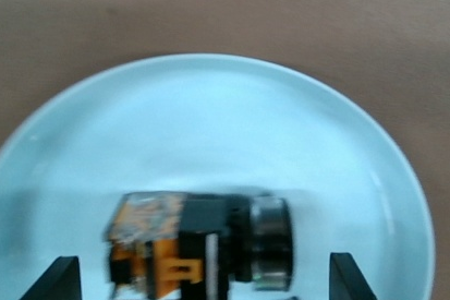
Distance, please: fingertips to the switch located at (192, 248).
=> 0.9 in
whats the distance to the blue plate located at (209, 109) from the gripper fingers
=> 2.4 in
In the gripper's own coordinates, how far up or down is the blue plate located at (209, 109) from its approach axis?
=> up: 2.3 in
